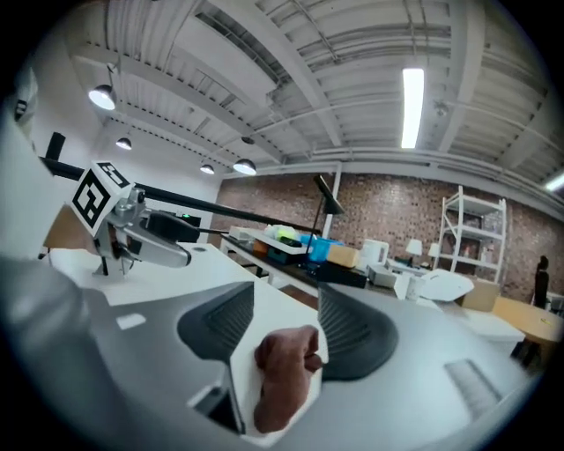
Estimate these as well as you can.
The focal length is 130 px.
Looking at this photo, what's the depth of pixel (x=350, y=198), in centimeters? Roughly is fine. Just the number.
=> 260
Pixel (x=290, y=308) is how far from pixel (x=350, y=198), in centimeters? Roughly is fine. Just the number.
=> 277
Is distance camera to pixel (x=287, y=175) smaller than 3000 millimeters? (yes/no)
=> No.
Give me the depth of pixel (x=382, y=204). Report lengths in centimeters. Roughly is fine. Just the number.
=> 219
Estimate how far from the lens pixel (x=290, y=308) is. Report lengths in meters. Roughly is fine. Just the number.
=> 0.29
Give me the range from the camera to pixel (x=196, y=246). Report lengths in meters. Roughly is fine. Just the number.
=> 0.55
